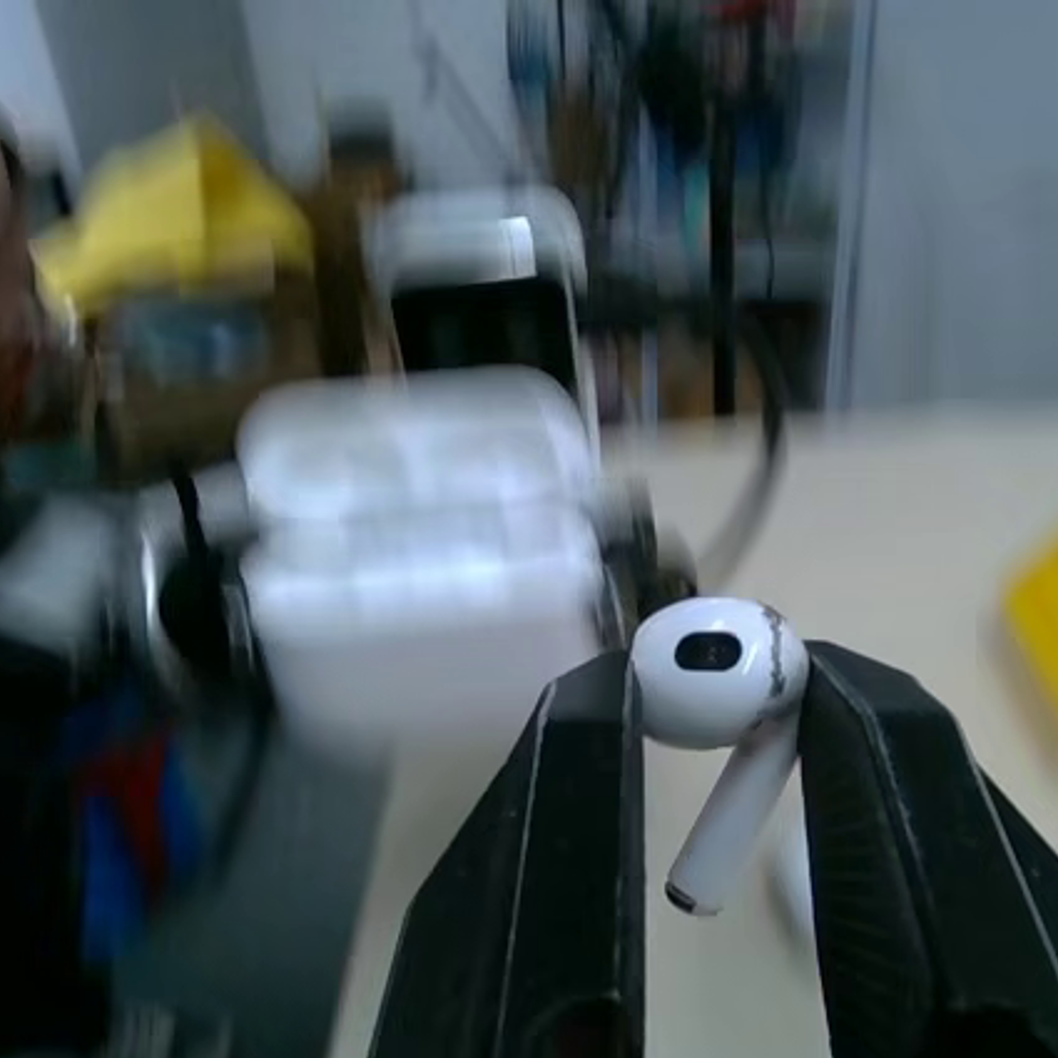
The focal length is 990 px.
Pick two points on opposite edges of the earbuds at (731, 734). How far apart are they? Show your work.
True size ≈ 2.8 cm
Edge pixels: (711, 599), (749, 855)
Apparent size = √((749 − 711)² + (855 − 599)²) = 259 px
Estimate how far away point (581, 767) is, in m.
0.07
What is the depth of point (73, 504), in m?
0.31
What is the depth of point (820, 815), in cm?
8.4
